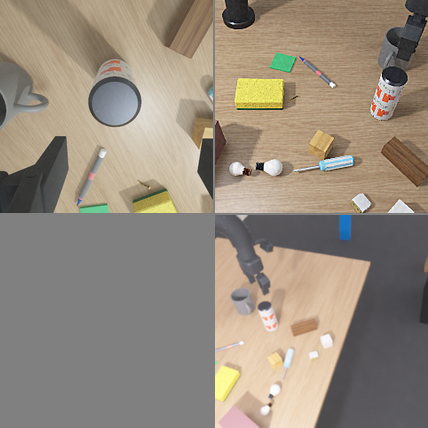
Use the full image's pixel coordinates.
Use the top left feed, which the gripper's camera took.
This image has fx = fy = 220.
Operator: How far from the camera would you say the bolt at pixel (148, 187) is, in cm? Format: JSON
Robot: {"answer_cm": 40.4}
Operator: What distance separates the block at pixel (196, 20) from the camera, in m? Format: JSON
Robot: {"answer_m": 0.278}
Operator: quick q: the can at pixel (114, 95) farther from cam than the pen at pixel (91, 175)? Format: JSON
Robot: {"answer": false}
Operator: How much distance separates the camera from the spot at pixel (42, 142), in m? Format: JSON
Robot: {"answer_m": 0.386}
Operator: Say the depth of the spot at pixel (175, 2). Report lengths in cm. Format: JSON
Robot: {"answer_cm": 30.4}
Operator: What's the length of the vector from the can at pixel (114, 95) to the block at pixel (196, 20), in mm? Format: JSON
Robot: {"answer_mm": 160}
